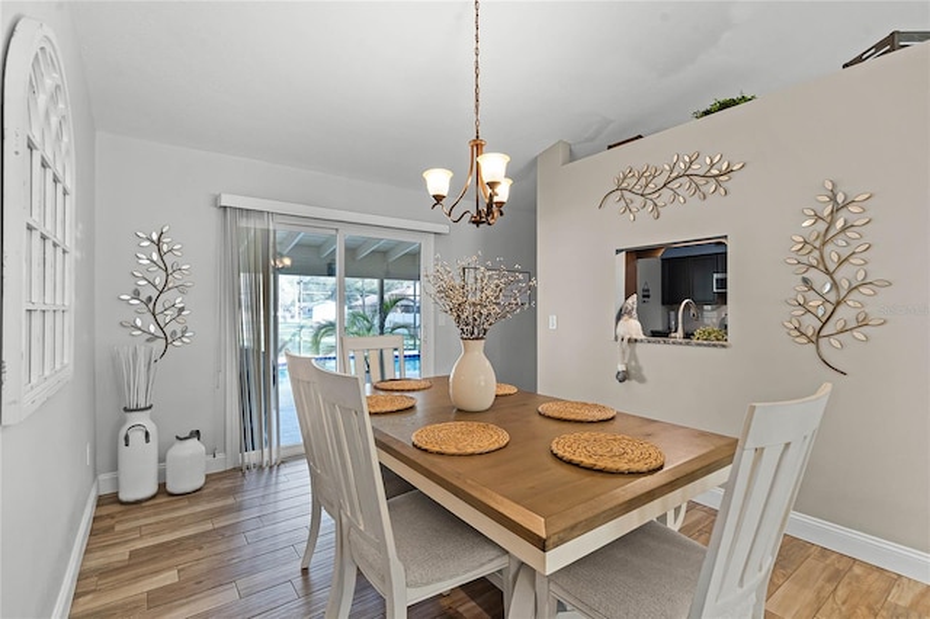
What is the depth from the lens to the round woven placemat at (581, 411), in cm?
173.4
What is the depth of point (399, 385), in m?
2.363
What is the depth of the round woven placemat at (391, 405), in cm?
188.5
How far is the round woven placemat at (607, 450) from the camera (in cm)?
124.5
